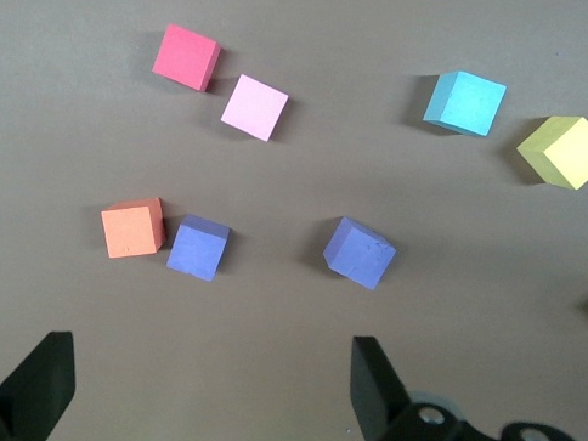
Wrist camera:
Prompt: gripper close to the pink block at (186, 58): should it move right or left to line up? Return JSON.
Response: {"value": "left"}

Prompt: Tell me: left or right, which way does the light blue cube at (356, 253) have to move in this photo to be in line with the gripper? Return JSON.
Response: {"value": "left"}

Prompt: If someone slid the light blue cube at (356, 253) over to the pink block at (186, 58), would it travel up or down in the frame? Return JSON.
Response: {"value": "up"}

